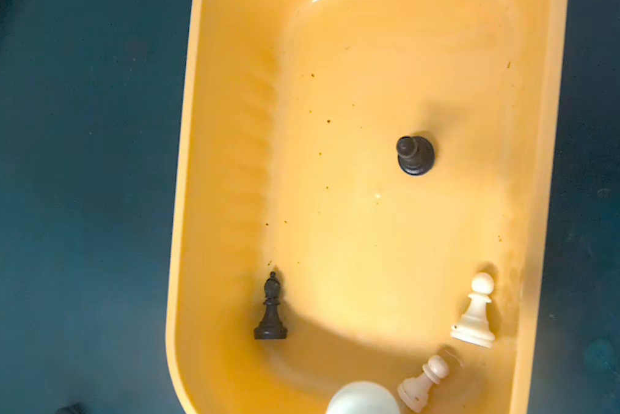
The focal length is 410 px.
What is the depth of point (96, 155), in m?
0.319
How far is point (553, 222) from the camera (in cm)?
20.8
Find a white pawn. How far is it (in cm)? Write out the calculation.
Position in the image: (470, 329)
Opposite edges: (470, 342), (492, 277)
Size in the image = √((492 − 470)² + (342 − 277)²) = 69 px
True size ≈ 3.2 cm
Distance = focal length × true size / size in the image = 410 × 3.2 / 69 = 19.0 cm
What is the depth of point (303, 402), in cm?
22.7
